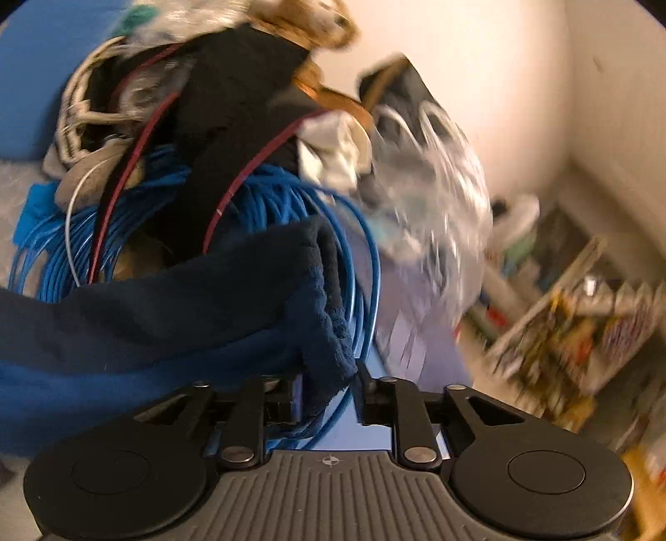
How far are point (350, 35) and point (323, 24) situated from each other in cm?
12.2

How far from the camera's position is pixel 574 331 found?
3.11 meters

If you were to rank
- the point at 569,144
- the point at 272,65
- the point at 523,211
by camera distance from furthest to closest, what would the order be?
the point at 569,144 > the point at 523,211 > the point at 272,65

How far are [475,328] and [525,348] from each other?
0.77 meters

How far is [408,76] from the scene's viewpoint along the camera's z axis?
20.08 inches

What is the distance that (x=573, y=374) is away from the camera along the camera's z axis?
9.857 feet

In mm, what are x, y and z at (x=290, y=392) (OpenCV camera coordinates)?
(-13, 32, 98)

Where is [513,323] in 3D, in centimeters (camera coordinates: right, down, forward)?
(237.9, 40.9, 357.4)

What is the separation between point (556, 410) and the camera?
10.030 feet

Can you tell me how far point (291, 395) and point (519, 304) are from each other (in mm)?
4227

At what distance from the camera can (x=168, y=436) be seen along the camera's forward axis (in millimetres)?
61

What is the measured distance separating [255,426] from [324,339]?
5.6 centimetres

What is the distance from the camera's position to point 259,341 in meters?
0.14

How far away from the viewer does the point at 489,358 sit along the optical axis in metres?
3.67

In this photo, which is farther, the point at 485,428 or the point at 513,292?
the point at 513,292

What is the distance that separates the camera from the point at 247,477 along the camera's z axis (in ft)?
0.17
